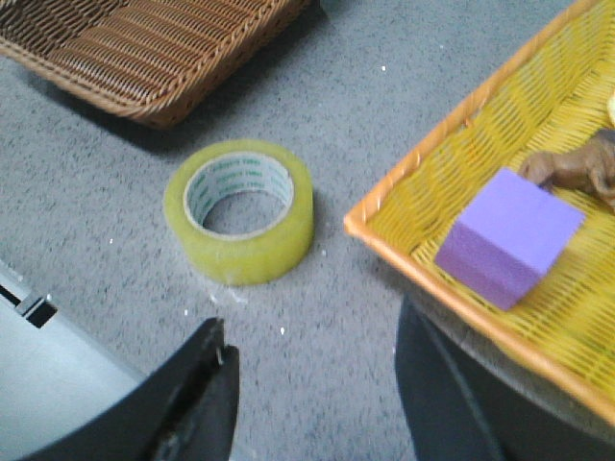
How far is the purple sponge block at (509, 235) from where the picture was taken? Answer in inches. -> approximately 11.5 in
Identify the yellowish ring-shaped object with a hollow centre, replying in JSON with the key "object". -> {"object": "roll of tape"}
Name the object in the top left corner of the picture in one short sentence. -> It is a brown woven basket.
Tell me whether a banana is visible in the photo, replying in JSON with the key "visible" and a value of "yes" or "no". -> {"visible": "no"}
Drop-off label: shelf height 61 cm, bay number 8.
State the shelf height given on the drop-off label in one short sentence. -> The shelf height is 61 cm.
